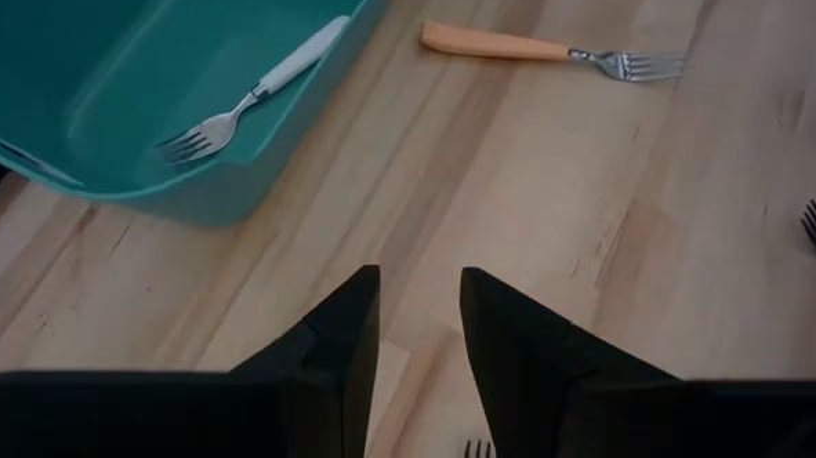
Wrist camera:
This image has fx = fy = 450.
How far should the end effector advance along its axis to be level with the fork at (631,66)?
~0.264 m
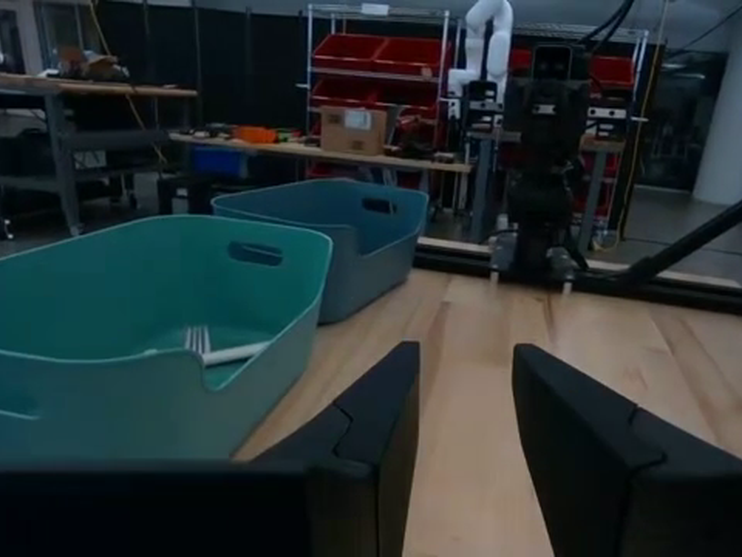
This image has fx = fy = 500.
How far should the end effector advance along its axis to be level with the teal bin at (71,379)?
~0.106 m
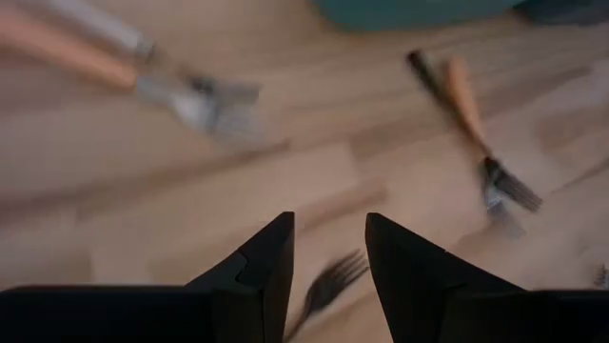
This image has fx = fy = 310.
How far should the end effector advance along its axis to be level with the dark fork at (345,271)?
~0.121 m
